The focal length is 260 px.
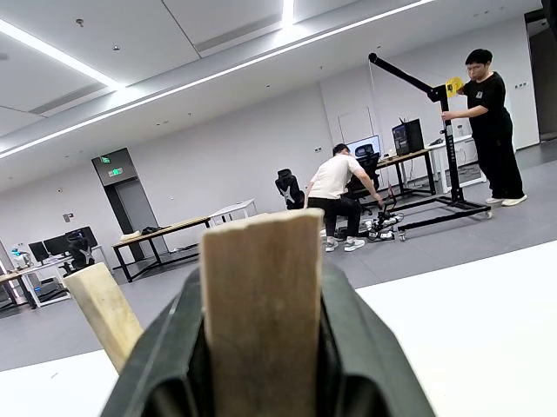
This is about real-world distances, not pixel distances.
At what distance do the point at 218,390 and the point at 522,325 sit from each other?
1.294 feet

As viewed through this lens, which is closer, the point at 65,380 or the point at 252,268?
the point at 252,268

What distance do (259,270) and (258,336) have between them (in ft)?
0.050

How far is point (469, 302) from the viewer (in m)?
0.366

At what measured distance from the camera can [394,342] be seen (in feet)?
0.194

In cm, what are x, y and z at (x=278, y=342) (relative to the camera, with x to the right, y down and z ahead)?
(0.1, 2.6, 6.0)

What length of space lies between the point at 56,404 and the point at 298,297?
587mm

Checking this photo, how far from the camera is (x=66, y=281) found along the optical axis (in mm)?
235

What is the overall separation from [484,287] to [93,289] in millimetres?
491

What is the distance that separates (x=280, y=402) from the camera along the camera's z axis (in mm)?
65

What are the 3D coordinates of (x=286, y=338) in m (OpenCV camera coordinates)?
(0.003, 0.025, 0.061)

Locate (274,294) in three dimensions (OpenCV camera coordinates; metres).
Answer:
(0.000, 0.015, 0.059)

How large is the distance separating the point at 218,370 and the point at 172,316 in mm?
17

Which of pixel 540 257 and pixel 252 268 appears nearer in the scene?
pixel 252 268

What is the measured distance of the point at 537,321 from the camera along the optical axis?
0.302 metres

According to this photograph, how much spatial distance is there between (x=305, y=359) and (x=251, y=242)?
3.0 cm

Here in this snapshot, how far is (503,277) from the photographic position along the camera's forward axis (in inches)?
15.37

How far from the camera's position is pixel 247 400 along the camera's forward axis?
0.211 feet

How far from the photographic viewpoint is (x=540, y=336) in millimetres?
283

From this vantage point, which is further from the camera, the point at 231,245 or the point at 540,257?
the point at 540,257

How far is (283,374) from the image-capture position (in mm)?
62
